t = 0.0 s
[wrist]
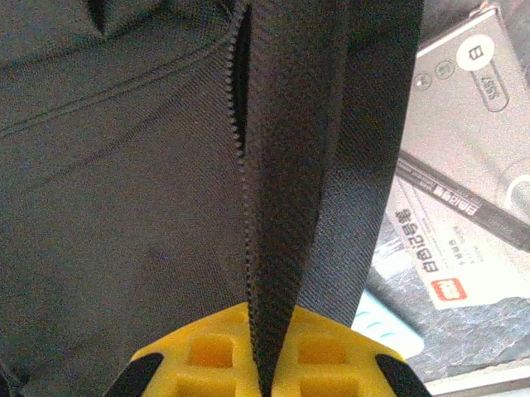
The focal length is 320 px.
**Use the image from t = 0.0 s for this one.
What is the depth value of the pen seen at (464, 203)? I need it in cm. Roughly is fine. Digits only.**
17

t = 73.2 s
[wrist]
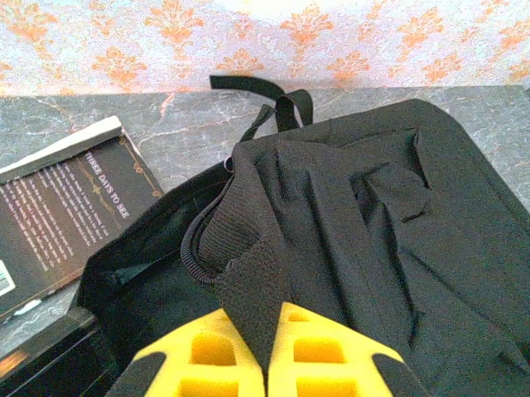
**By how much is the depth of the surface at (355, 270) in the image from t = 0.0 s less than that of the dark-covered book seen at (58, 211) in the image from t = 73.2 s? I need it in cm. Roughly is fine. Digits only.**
18

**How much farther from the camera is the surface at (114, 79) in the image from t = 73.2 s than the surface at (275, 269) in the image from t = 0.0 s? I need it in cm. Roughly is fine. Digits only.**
33

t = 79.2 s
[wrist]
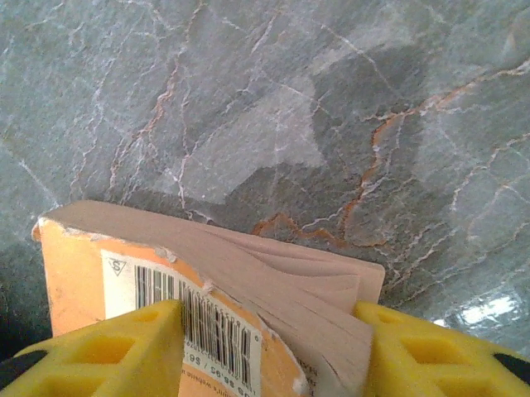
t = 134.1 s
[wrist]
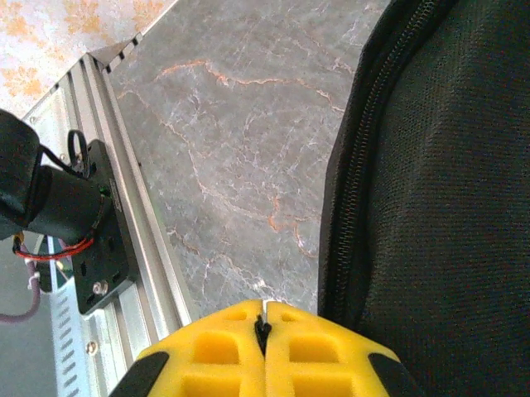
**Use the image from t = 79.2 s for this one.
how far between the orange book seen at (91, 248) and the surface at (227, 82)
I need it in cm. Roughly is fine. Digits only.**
6

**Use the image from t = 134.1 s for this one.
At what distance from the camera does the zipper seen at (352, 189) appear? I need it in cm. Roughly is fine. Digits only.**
11

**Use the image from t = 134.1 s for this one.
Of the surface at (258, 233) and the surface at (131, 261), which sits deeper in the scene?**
surface at (131, 261)

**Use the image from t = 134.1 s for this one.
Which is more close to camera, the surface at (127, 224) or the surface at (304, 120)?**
surface at (304, 120)

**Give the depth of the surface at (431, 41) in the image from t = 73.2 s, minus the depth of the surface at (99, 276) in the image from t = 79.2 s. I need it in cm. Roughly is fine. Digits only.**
31

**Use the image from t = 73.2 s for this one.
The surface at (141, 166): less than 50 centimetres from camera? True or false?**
true

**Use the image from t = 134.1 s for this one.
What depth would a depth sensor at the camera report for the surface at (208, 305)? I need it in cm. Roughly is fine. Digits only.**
24

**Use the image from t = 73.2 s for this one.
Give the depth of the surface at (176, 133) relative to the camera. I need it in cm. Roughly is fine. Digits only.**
39

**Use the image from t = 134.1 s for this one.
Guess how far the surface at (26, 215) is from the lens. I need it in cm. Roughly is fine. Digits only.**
26

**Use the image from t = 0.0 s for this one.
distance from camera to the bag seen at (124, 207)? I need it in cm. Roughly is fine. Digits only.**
20

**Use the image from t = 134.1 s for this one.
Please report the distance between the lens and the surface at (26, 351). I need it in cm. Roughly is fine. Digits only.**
33

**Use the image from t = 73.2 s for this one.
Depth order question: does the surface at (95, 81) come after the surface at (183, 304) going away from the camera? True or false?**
true

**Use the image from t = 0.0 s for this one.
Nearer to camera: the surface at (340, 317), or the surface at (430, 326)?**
surface at (340, 317)

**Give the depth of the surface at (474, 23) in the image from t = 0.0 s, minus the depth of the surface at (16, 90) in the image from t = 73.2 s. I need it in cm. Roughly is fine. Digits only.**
-24

